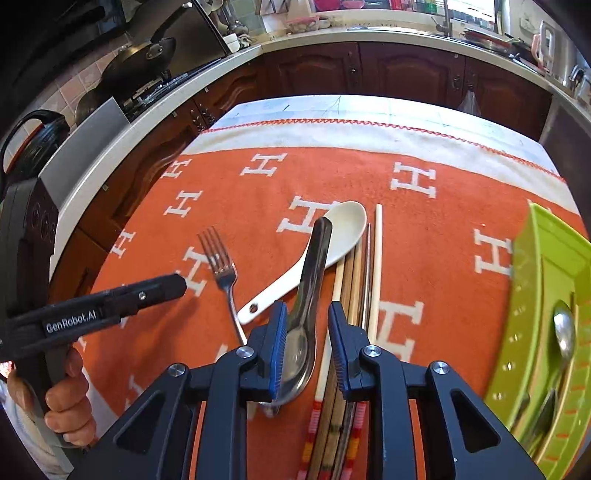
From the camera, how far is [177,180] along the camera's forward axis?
0.355 m

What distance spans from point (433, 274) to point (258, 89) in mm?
1117

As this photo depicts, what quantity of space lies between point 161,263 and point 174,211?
0.093 m

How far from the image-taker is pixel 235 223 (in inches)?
10.25

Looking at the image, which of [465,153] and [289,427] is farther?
[465,153]

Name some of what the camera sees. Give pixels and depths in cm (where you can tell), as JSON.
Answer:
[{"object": "green tray", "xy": [532, 295]}, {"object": "metal spoon", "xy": [310, 281], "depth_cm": 15.2}]

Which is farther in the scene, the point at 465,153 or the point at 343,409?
the point at 465,153

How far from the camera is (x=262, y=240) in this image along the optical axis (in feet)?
0.782

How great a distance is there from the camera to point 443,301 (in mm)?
167

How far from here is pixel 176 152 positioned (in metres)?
0.543

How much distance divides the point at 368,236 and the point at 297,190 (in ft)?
0.357

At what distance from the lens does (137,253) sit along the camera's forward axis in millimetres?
277

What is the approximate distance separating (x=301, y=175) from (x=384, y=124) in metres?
0.185

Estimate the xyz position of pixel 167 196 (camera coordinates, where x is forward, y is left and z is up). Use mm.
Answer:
(336, 247, 99)

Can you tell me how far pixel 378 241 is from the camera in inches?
8.15

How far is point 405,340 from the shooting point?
160 mm

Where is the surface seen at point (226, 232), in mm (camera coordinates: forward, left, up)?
(256, 95, 24)

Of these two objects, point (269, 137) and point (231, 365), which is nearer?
point (231, 365)
